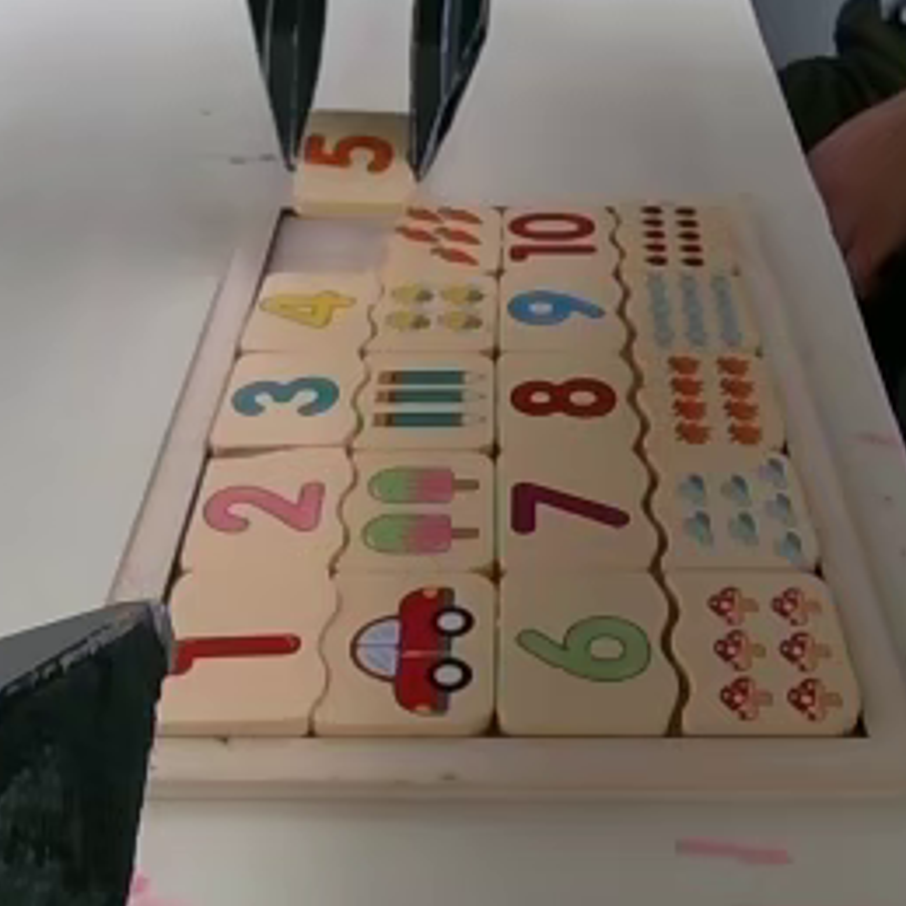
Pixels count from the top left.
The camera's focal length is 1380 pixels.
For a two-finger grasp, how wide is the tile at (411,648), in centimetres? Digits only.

2.7

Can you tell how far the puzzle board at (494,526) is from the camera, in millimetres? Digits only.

249

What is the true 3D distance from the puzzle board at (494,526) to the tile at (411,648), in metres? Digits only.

0.035

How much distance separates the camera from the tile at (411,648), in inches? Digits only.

8.8

